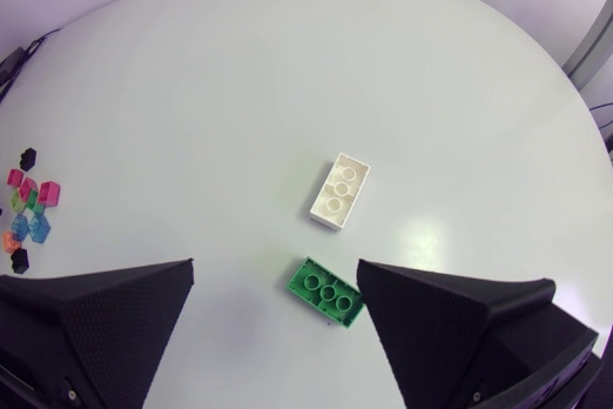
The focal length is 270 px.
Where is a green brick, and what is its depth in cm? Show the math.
Position in the image: (318, 287)
Edges: (316, 308), (338, 277)
Size in the image = √((338 − 316)² + (308 − 277)²) = 38 px
Physical size ≈ 3.1 cm
Distance = focal length × physical size ÷ size in the image = 270 × 3.1 ÷ 38 = 22.0 cm
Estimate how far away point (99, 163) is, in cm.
30.0
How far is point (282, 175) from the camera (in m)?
0.26
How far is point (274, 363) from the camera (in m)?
0.21
